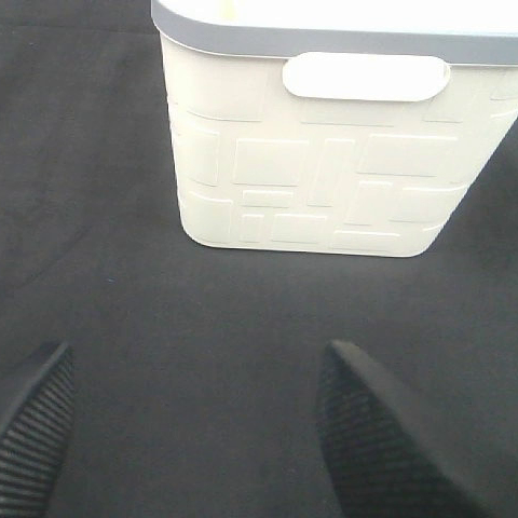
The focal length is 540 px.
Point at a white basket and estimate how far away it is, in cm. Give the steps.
Pixel: (336, 162)
Edge pixels: (171, 128), (509, 128)
Span in the image = 509 - 171 = 338 px
Real span ≈ 21.7 cm
Distance from the camera = focal length × real span / span in the image = 540 × 21.7 / 338 = 34.7 cm
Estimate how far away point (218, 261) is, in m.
0.442
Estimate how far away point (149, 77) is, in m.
0.602
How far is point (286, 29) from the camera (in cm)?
29.0
